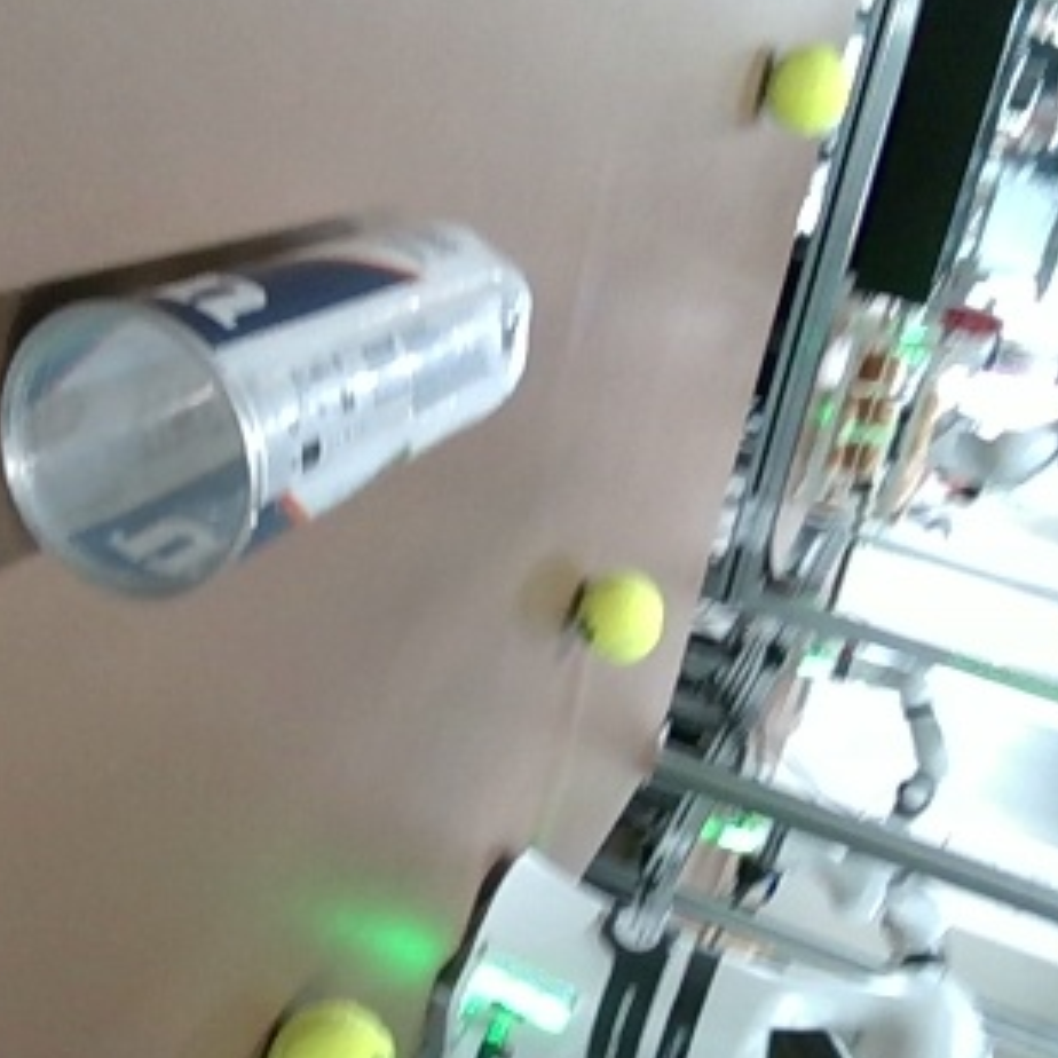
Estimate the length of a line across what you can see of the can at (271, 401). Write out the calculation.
Actual size ≈ 7.4 cm
Edge pixels: (237, 268), (302, 521)
Apparent size = √((302 − 237)² + (521 − 268)²) = 261 px
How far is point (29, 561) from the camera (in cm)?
37.0
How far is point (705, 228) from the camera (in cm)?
104.6
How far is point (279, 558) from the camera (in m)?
0.515
